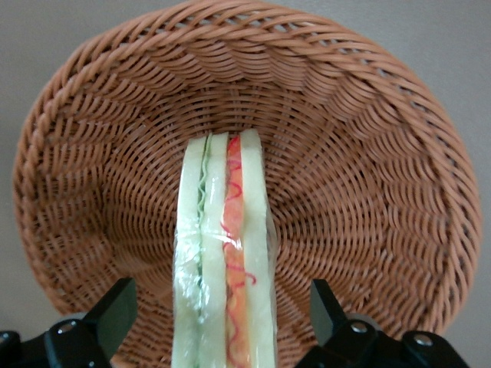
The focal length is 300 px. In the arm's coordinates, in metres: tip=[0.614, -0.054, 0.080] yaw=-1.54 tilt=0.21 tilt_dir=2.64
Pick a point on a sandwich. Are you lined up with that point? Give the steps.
Sandwich: at (225, 268)
Spot straight below the gripper: (225, 283)
Error right in the image ≈ 0.001 m
Error up in the image ≈ 0.015 m
Image right, in the arm's axes = (cos(yaw), sin(yaw)) = (cos(-1.54), sin(-1.54)) = (0.031, -1.000)
Image up, in the arm's axes = (-sin(yaw), cos(yaw)) = (1.000, 0.031)
Move = error right × image right + error up × image up = 0.001 × (0.031, -1.000) + 0.015 × (1.000, 0.031) = (0.015, -0.001) m
New position = tip + move = (0.614, -0.054) + (0.015, -0.001) = (0.629, -0.055) m
Length of the move = √(0.015² + (-0.001)²) = 0.015 m
Lined up (within 0.02 m)? 0.015 < 0.02, so yes
